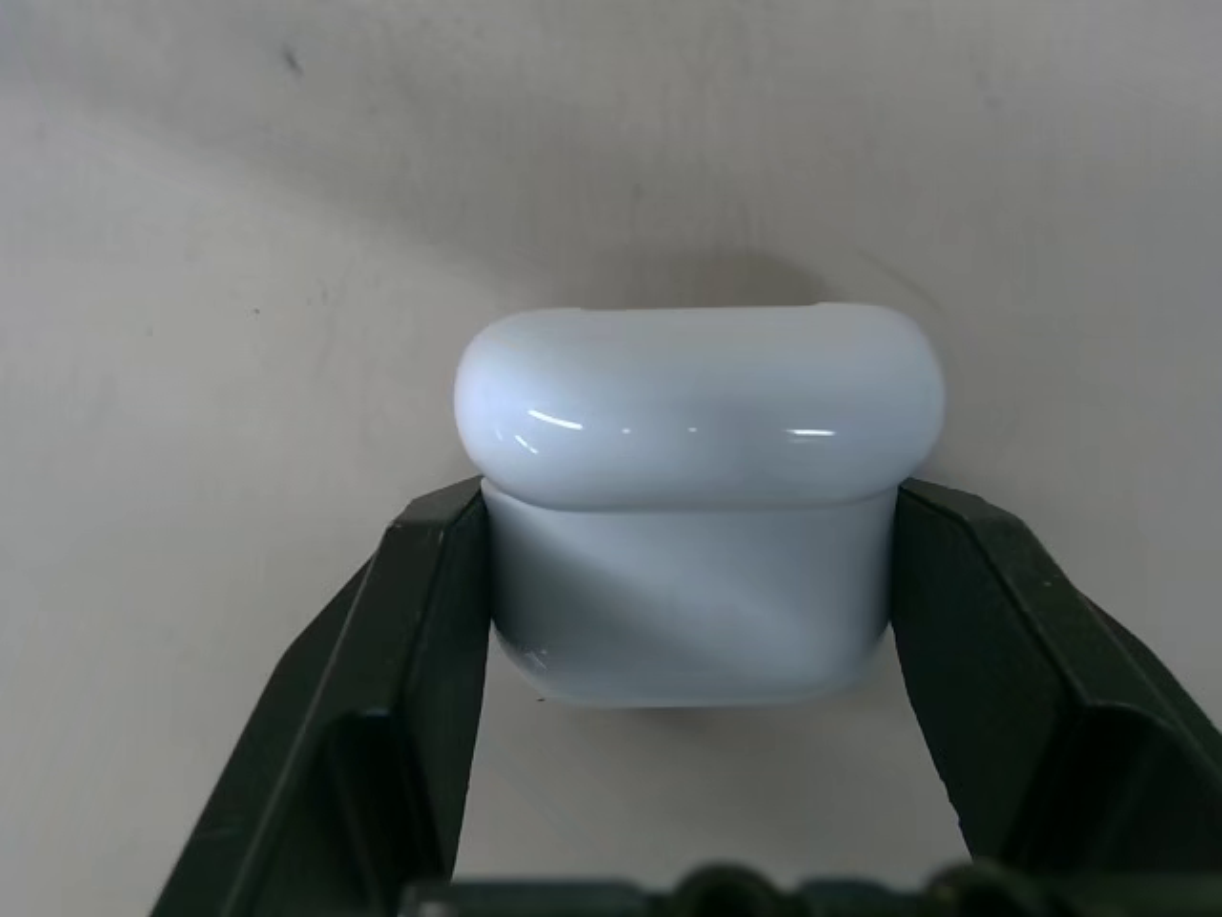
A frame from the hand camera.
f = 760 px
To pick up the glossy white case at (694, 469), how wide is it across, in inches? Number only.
1.8
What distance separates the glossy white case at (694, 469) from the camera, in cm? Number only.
7.8
